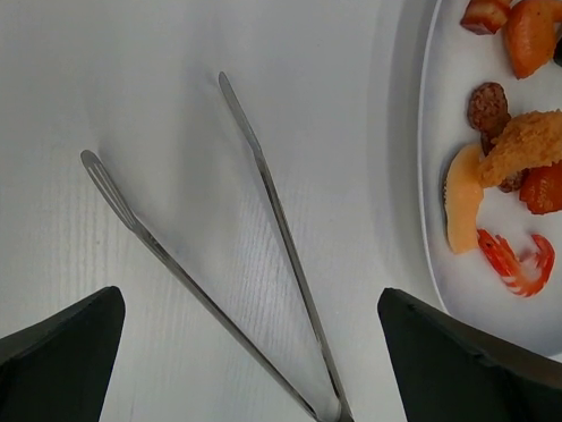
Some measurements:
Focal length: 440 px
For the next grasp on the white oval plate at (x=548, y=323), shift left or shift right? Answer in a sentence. The white oval plate at (x=548, y=323) is positioned to the gripper's right.
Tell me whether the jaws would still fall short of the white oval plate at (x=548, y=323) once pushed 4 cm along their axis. Yes
